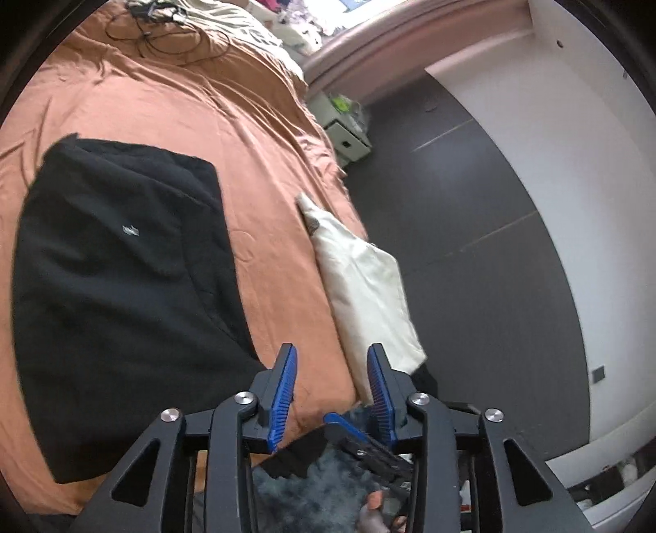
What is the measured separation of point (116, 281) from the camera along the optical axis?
184mm

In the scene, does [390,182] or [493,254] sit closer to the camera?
[493,254]

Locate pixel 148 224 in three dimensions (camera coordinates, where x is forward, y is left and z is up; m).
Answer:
(0.234, 0.213, 0.072)

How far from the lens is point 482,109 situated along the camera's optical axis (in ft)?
3.734

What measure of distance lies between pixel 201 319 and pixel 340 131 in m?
1.486

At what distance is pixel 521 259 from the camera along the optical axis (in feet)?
3.467

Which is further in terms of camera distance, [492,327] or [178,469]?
[492,327]

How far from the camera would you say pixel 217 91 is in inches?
17.58

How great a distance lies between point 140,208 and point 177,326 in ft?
0.502

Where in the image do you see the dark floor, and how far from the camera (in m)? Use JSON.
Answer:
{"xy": [471, 245], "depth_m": 1.232}

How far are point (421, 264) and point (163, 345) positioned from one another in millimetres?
1401

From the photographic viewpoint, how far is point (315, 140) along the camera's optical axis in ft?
2.583

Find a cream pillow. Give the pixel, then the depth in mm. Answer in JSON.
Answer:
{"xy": [361, 279], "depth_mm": 502}

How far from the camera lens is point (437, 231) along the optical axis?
1.350 m

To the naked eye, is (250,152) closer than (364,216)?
Yes

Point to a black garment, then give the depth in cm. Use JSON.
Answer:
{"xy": [122, 295], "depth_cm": 18.5}

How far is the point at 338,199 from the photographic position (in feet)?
2.361

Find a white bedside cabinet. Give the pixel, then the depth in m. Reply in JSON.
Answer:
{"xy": [344, 127], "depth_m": 1.328}

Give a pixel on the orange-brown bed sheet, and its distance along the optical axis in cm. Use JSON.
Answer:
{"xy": [262, 176], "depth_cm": 47.4}

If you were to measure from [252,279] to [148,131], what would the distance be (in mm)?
323

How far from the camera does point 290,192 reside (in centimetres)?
52.3

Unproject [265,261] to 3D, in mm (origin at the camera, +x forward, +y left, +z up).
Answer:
(392, 103, 39)
